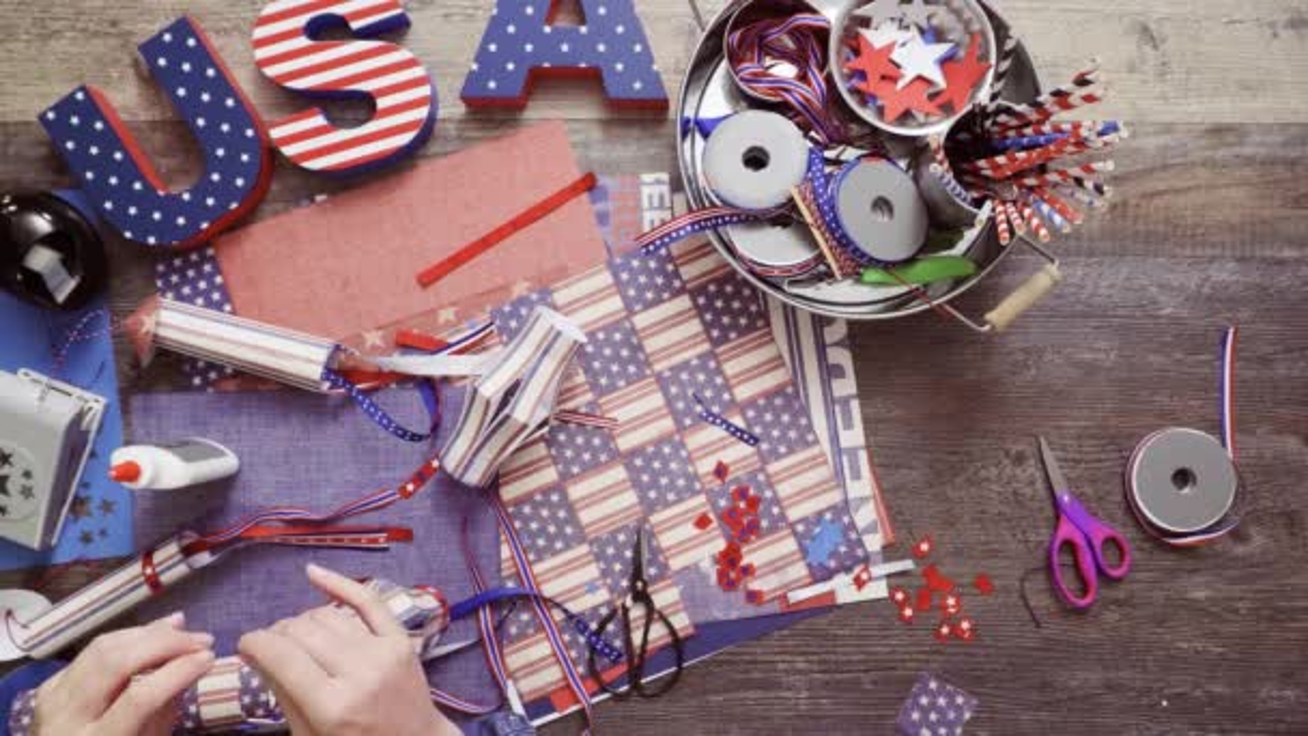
**Question:** Give me the depth of the patterned scrapbook paper at x=670, y=450. In centimetres, please. No need to be exact. Reply in plain English.
**Answer:** 111 cm or so.

**Question:** Give me the depth of the point at x=381, y=476. In centimetres, please. No need to be exact. Reply in plain English.
**Answer:** 110 cm or so.

**Question:** Give me the depth of the point at x=713, y=80. In centimetres, please. No need to be exact. Reply in plain English.
**Answer:** 108 cm or so.

**Question:** Give me the depth of the point at x=358, y=381. In centimetres, please. No need to be exact. Reply in plain English.
**Answer:** 110 cm or so.

